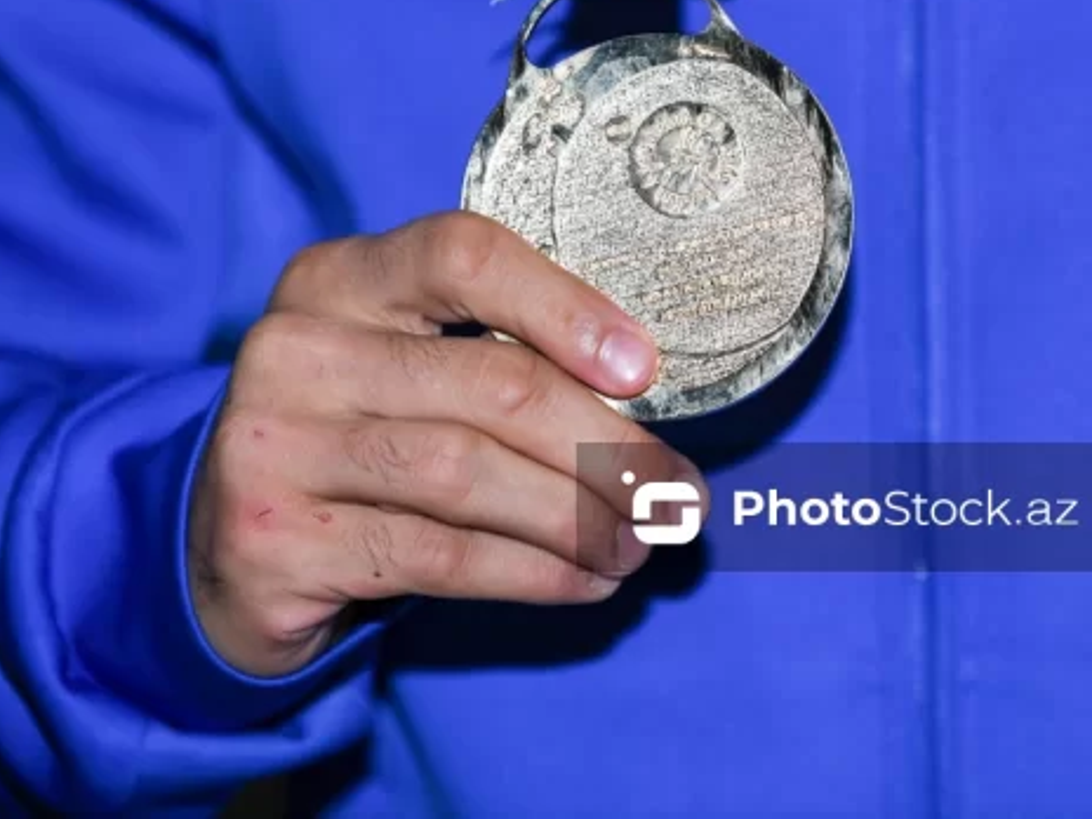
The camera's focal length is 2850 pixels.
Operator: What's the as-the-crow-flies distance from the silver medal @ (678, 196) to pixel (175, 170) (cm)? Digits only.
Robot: 16.3
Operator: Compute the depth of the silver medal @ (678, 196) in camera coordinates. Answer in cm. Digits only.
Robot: 53.5
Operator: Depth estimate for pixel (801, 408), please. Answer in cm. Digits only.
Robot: 60.2
